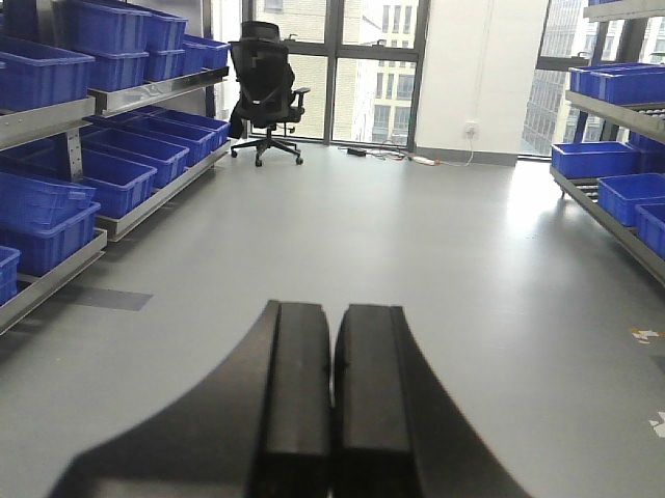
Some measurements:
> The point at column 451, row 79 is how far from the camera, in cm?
453.5
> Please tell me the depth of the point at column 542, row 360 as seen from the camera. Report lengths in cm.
178.2
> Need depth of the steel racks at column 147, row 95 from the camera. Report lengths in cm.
243.1
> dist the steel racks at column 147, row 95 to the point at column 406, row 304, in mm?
1523
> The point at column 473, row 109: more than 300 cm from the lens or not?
yep
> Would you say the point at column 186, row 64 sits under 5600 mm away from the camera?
yep
